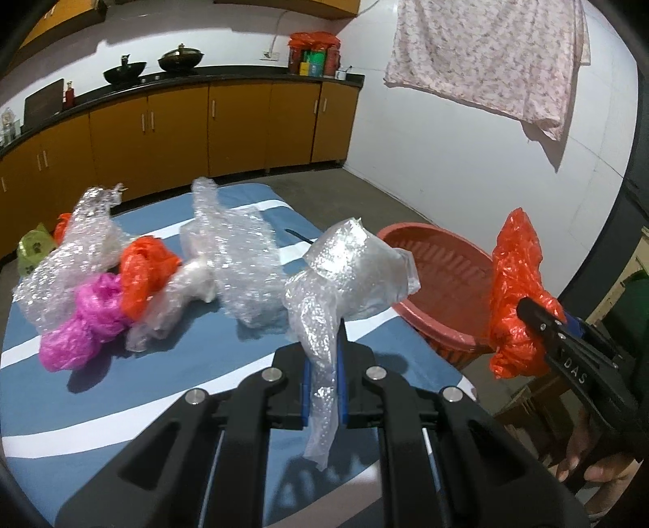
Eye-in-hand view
Prompt: Report the depth value at the spot at (407, 208).
Response: about 1.66 m

Prompt: Report the depth value at the bubble-wrap strip at (345, 284).
Response: about 0.11 m

Prompt: Report the depth value at the spot at (371, 94).
Response: about 1.53 m

Prompt: Report the depth value at the spot at (146, 261).
Response: about 0.17 m

